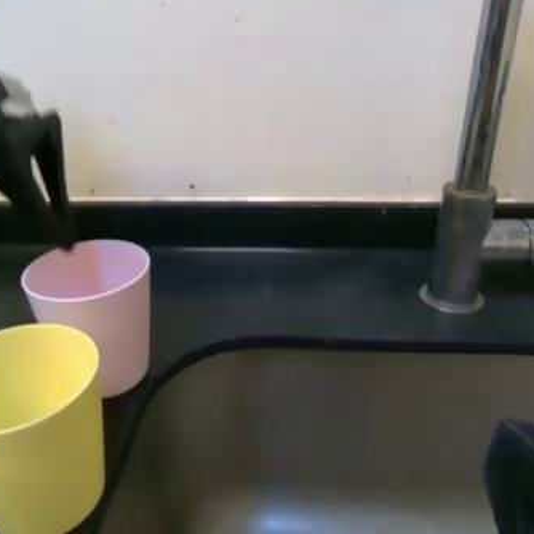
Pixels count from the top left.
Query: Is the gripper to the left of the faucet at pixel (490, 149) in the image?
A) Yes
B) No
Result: A
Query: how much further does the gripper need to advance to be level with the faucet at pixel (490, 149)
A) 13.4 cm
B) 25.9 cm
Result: B
